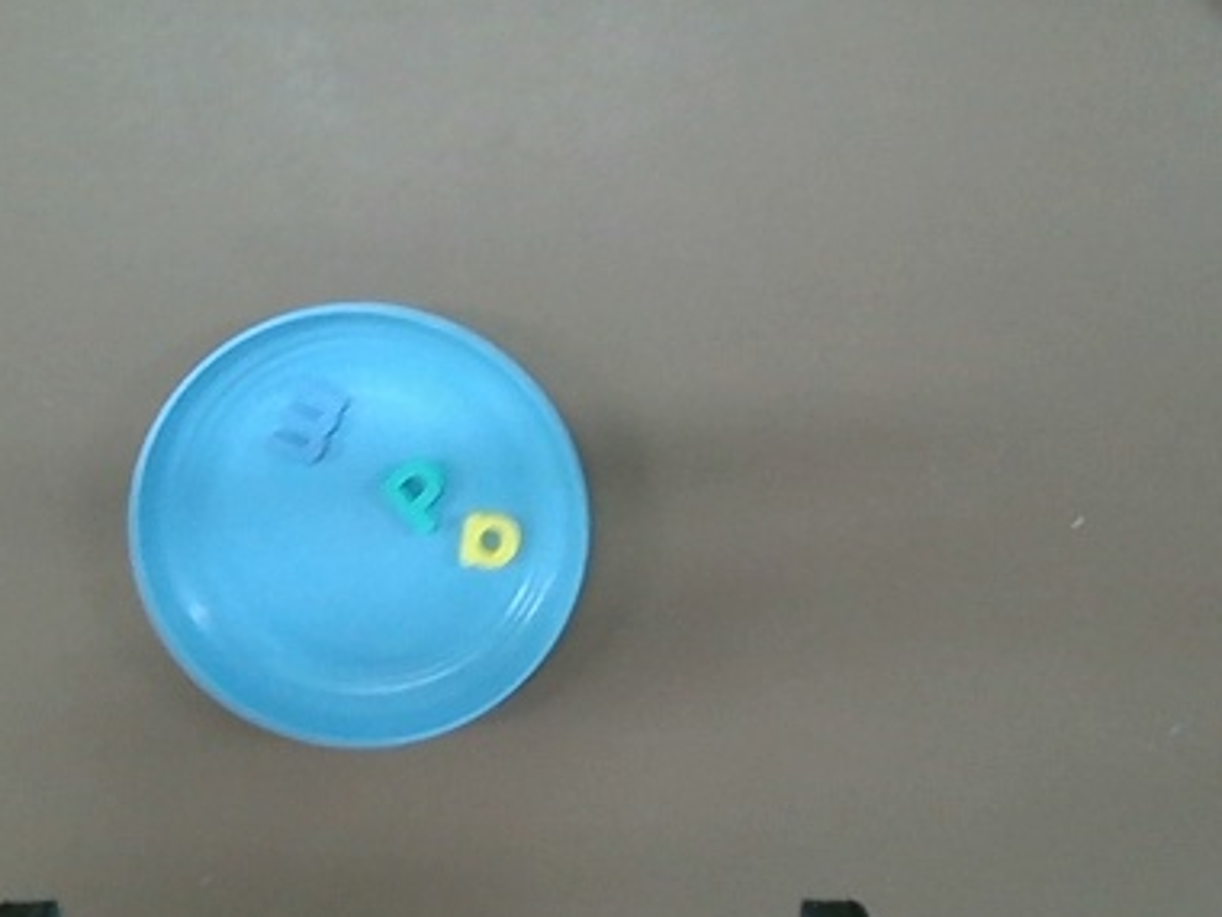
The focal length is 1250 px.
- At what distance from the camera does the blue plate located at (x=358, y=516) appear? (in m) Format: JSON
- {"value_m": 0.558}
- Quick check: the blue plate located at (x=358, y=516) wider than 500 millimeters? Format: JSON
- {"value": false}
